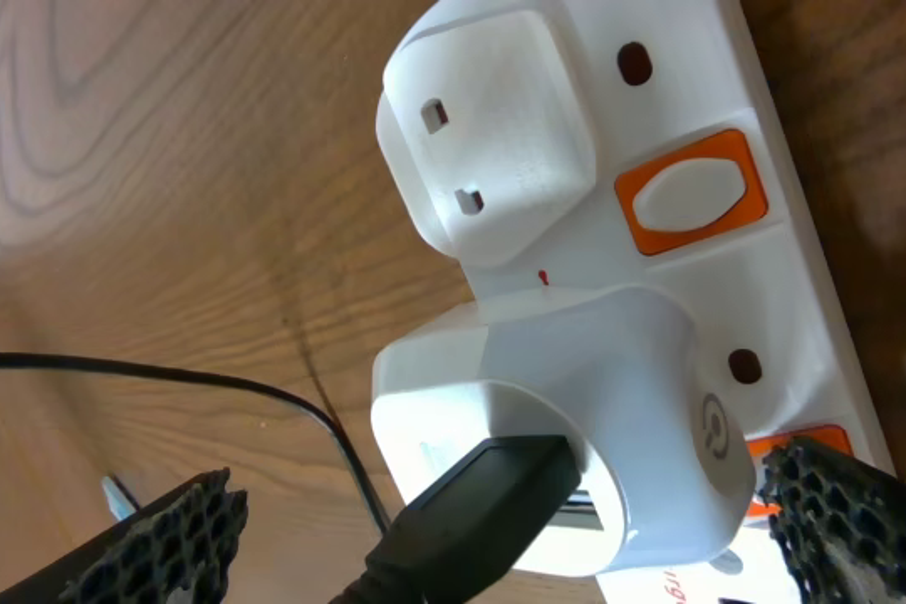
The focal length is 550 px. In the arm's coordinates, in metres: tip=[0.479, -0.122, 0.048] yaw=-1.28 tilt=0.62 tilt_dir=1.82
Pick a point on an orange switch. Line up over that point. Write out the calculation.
Orange switch: at (690, 188)
Spot straight below the gripper: (618, 363)
Offset right in the picture ≈ 0.018 m
Offset up in the picture ≈ 0.051 m
Picture right, in the arm's axes = (cos(yaw), sin(yaw)) = (cos(-1.28), sin(-1.28)) = (0.287, -0.958)
Picture up, in the arm's axes = (-sin(yaw), cos(yaw)) = (0.958, 0.287)
Move = offset right × picture right + offset up × picture up = 0.018 × (0.287, -0.958) + 0.051 × (0.958, 0.287) = (0.054, -0.003) m
Goal = tip + move = (0.479, -0.122) + (0.054, -0.003) = (0.533, -0.125) m
Length of the move = √(0.054² + (-0.003)²) = 0.054 m
Lined up already (within 0.02 m)? 0.054 ≥ 0.02, so no
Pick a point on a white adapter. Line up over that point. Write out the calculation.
White adapter: at (623, 403)
Spot straight below the gripper: (618, 363)
Offset right in the picture ≈ 0.022 m
Offset up in the picture ≈ 0.027 m (measured parallel to the ground, though from here the point appears below the landing spot)
Picture right, in the arm's axes = (cos(yaw), sin(yaw)) = (cos(-1.28), sin(-1.28)) = (0.287, -0.958)
Picture up, in the arm's axes = (-sin(yaw), cos(yaw)) = (0.958, 0.287)
Move = offset right × picture right + offset up × picture up = 0.022 × (0.287, -0.958) + 0.027 × (0.958, 0.287) = (0.032, -0.013) m
Goal = tip + move = (0.479, -0.122) + (0.032, -0.013) = (0.511, -0.135) m
Length of the move = √(0.032² + (-0.013)²) = 0.035 m
Lined up already (within 0.02 m)? 0.035 ≥ 0.02, so no
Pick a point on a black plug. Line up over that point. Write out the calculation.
Black plug: at (472, 495)
Spot straight below the gripper: (618, 363)
Offset right in the picture ≈ 0.010 m (measured parallel to the ground, though from here the point appears left of the landing spot)
Offset up in the picture ≈ 0.019 m (measured parallel to the ground, though from here the point appears below the landing spot)
Picture right, in the arm's axes = (cos(yaw), sin(yaw)) = (cos(-1.28), sin(-1.28)) = (0.287, -0.958)
Picture up, in the arm's axes = (-sin(yaw), cos(yaw)) = (0.958, 0.287)
Move = offset right × picture right + offset up × picture up = 0.010 × (0.287, -0.958) + 0.019 × (0.958, 0.287) = (0.021, -0.004) m
Goal = tip + move = (0.479, -0.122) + (0.021, -0.004) = (0.500, -0.126) m
Length of the move = √(0.021² + (-0.004)²) = 0.021 m
Lined up already (within 0.02 m)? 0.021 ≥ 0.02, so no
